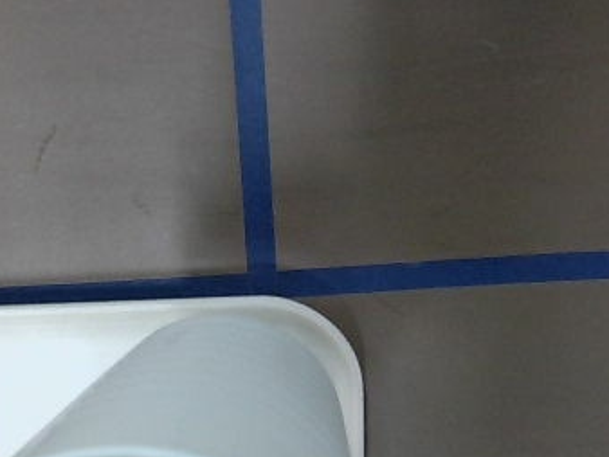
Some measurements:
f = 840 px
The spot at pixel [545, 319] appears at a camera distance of 294 millimetres.
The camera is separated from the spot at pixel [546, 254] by 290 millimetres.
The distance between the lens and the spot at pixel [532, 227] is 288 millimetres.
